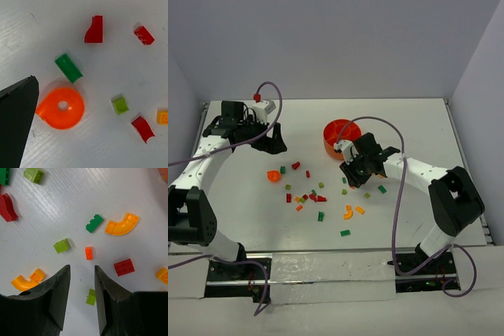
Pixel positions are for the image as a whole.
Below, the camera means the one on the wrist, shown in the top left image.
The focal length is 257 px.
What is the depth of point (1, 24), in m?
0.28
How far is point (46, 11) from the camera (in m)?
0.29
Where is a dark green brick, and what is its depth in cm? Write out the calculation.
Location: (68, 67)
Endpoints: (59, 56), (77, 79)
Apparent size = √((77 - 59)² + (79 - 56)²) = 29 px
Physical size ≈ 3.3 cm
Distance = focal length · physical size / apparent size = 257 · 3.3 / 29 = 29.2 cm
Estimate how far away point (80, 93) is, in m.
0.31
